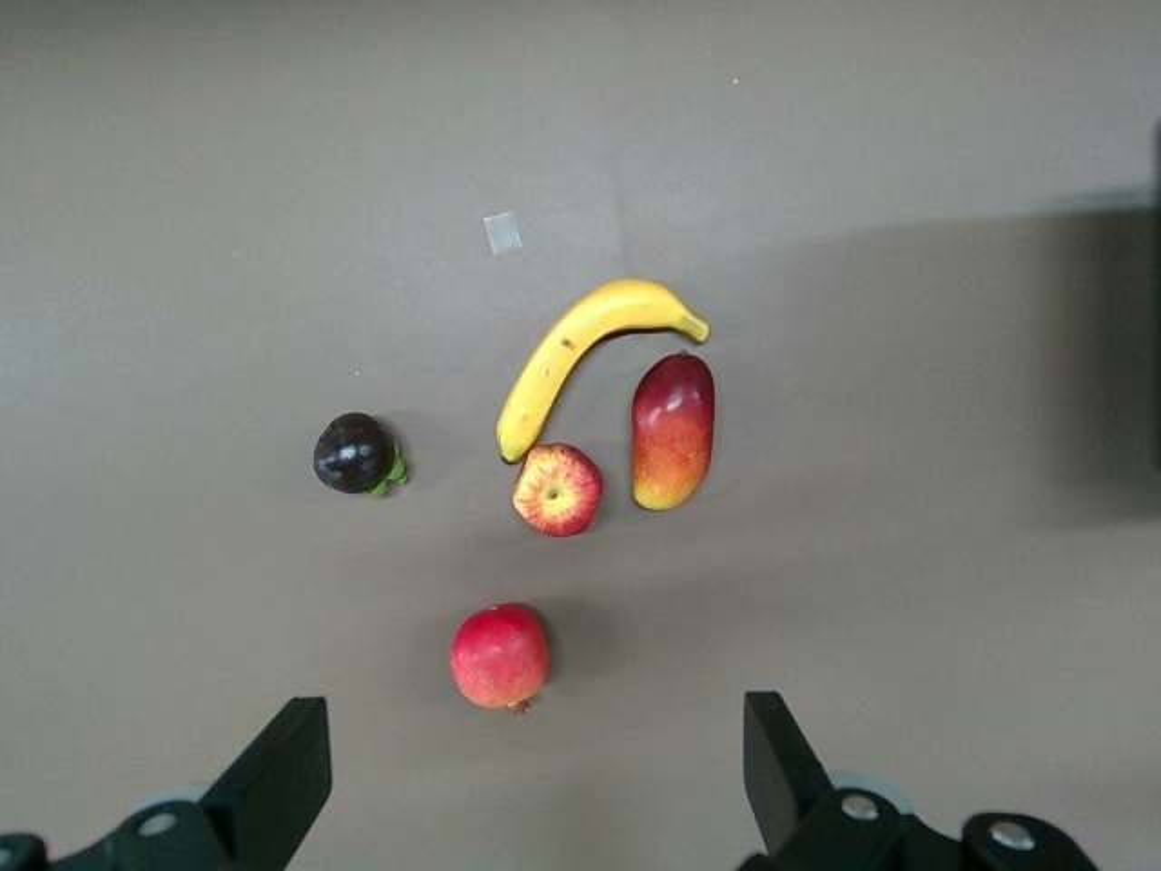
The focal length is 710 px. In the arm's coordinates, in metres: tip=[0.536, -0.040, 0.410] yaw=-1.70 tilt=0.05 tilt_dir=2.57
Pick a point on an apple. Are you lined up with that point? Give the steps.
Apple: pixel (557, 489)
Spot straight below the gripper: (582, 461)
Gap right in the image ~ -0.019 m
Gap up in the image ~ -0.018 m
Image right, in the arm's axes = (cos(yaw), sin(yaw)) = (cos(-1.70), sin(-1.70)) = (-0.129, -0.992)
Image up, in the arm's axes = (-sin(yaw), cos(yaw)) = (0.992, -0.129)
Move = gap right * image right + gap up * image up = -0.019 * (-0.129, -0.992) + (-0.018) * (0.992, -0.129) = (-0.015, 0.021) m
Target = tip + move = (0.536, -0.040) + (-0.015, 0.021) = (0.521, -0.019) m
Length of the move = sqrt((-0.015)**2 + 0.021**2) = 0.026 m
Lined up (within 0.02 m)? 0.026 >= 0.02, so no
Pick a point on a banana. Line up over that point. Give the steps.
Banana: pixel (630, 303)
Spot straight below the gripper: (582, 461)
Gap right in the image ~ 0.038 m
Gap up in the image ~ 0.118 m
Image right, in the arm's axes = (cos(yaw), sin(yaw)) = (cos(-1.70), sin(-1.70)) = (-0.129, -0.992)
Image up, in the arm's axes = (-sin(yaw), cos(yaw)) = (0.992, -0.129)
Move = gap right * image right + gap up * image up = 0.038 * (-0.129, -0.992) + 0.118 * (0.992, -0.129) = (0.112, -0.053) m
Target = tip + move = (0.536, -0.040) + (0.112, -0.053) = (0.648, -0.093) m
Length of the move = sqrt(0.112**2 + (-0.053)**2) = 0.124 m
Already lined up (within 0.02 m)? 0.124 >= 0.02, so no
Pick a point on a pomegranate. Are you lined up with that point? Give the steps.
Pomegranate: pixel (497, 645)
Spot straight below the gripper: (582, 461)
Gap right in the image ~ -0.068 m
Gap up in the image ~ -0.139 m
Image right, in the arm's axes = (cos(yaw), sin(yaw)) = (cos(-1.70), sin(-1.70)) = (-0.129, -0.992)
Image up, in the arm's axes = (-sin(yaw), cos(yaw)) = (0.992, -0.129)
Move = gap right * image right + gap up * image up = -0.068 * (-0.129, -0.992) + (-0.139) * (0.992, -0.129) = (-0.129, 0.085) m
Target = tip + move = (0.536, -0.040) + (-0.129, 0.085) = (0.407, 0.045) m
Length of the move = sqrt((-0.129)**2 + 0.085**2) = 0.154 m
Lined up (within 0.02 m)? 0.154 >= 0.02, so no
